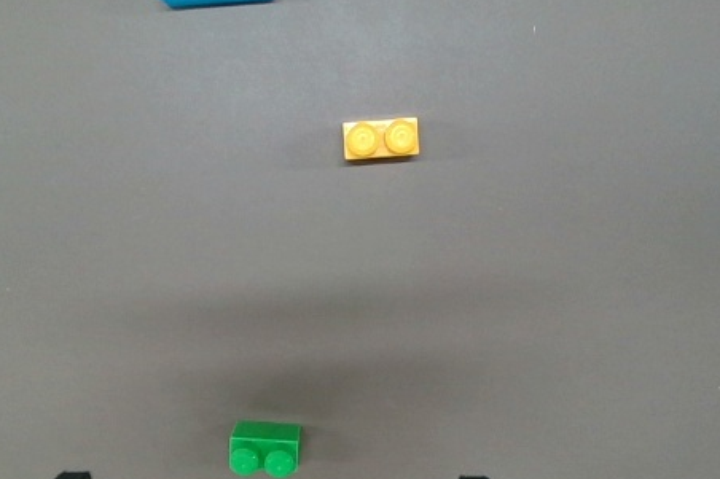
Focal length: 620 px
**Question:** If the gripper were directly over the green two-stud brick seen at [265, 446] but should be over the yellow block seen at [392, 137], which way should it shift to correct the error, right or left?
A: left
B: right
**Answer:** B

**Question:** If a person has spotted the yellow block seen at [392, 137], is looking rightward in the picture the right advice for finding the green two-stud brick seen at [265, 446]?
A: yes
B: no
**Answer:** B

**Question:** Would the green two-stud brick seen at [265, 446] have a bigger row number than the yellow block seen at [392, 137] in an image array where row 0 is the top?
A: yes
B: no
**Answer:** A

